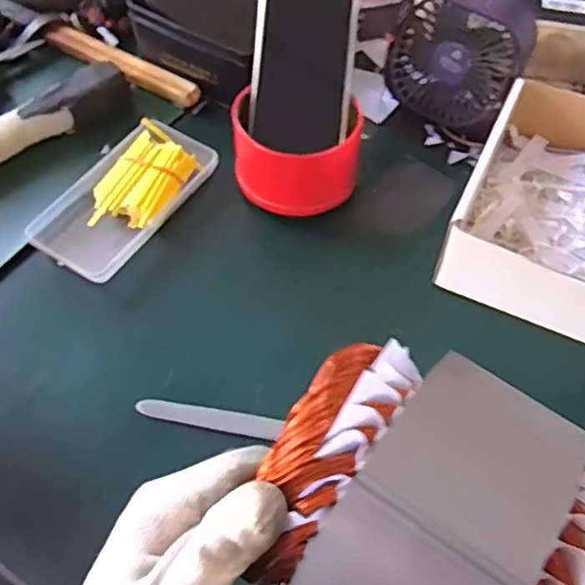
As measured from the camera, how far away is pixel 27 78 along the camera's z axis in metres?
0.65

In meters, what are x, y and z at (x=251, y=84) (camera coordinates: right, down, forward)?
(-0.031, -0.167, 0.542)

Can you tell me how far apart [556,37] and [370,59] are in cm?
18.0

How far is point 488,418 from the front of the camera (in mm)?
252

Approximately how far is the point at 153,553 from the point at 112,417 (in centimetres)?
21.8

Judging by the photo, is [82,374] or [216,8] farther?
[216,8]

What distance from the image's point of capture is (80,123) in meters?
0.60

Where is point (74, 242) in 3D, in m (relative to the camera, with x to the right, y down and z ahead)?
(-0.172, -0.038, 0.537)

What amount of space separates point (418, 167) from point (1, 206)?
357 mm

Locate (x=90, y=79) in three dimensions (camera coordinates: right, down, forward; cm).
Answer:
(-17.3, -18.3, 59.0)

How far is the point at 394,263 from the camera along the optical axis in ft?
1.76

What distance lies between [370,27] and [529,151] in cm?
24.1

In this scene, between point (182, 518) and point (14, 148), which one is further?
point (14, 148)

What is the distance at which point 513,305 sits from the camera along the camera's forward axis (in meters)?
0.47

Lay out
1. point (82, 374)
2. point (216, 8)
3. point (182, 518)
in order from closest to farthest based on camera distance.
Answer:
point (182, 518)
point (82, 374)
point (216, 8)

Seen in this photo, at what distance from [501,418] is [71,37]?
1.860 ft

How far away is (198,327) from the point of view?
500mm

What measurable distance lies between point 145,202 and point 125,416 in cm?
17.7

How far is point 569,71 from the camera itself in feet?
2.08

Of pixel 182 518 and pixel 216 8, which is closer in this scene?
pixel 182 518

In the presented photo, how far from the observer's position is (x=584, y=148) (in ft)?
1.78

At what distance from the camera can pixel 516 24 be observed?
1.740ft

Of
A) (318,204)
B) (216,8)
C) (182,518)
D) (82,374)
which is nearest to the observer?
(182,518)
